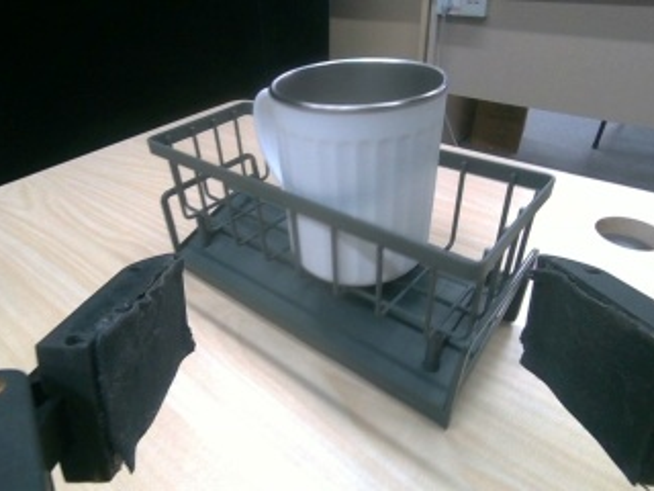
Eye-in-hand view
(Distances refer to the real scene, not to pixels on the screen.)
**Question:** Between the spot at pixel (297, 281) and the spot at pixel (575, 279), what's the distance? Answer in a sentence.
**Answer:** The Euclidean distance from the spot at pixel (297, 281) to the spot at pixel (575, 279) measures 22.1 cm.

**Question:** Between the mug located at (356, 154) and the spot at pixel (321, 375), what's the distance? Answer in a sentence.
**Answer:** The Euclidean distance from the mug located at (356, 154) to the spot at pixel (321, 375) measures 13.3 cm.

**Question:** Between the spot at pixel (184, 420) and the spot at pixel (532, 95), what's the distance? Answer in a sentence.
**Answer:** The Euclidean distance from the spot at pixel (184, 420) to the spot at pixel (532, 95) measures 161.8 cm.

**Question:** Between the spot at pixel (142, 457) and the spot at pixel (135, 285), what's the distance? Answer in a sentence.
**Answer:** The Euclidean distance from the spot at pixel (142, 457) to the spot at pixel (135, 285) measures 18.0 cm.

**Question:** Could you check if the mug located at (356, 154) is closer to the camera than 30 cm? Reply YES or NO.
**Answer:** YES

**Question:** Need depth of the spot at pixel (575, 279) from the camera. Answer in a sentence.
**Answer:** The camera is separated from the spot at pixel (575, 279) by 8.4 cm.

